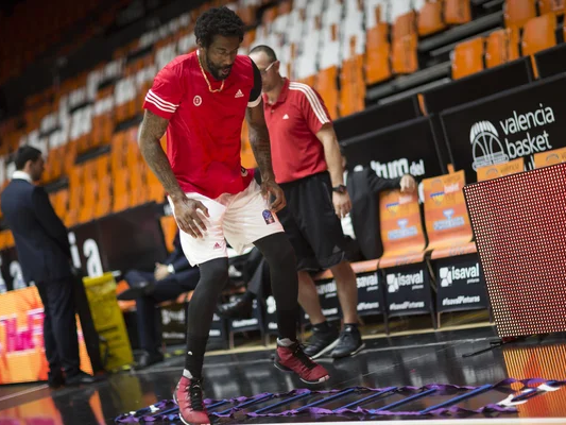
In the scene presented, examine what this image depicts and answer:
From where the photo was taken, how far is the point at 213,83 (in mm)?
3714

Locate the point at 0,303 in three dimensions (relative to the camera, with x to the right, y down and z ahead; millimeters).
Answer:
(-2854, 918, 7734)

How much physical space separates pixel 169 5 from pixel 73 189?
16.9ft

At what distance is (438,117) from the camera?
585 cm

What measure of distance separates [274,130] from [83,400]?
2461mm

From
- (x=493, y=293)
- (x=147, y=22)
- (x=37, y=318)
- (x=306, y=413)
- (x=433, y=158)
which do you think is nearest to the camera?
(x=306, y=413)

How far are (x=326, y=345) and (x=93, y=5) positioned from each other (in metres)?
17.9

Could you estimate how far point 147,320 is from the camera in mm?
7176

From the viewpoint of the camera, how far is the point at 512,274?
4022 millimetres

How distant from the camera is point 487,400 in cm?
295

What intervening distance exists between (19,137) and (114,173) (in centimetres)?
620

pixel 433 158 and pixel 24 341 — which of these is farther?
pixel 24 341

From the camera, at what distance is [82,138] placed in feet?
56.0

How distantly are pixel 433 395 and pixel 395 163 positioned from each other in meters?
3.17

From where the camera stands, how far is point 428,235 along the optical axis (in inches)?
229

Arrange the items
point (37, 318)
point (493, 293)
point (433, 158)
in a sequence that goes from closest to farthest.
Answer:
point (493, 293), point (433, 158), point (37, 318)

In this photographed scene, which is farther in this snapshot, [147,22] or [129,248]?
[147,22]

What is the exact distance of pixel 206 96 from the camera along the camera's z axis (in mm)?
3731

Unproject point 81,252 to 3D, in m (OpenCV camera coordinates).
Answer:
(-2.29, 0.45, 8.68)

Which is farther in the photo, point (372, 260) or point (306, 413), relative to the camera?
point (372, 260)

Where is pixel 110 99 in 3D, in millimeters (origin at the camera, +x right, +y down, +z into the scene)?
(-3891, -2559, 17278)

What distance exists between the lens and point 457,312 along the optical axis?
6156mm

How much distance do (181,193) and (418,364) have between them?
5.29 ft
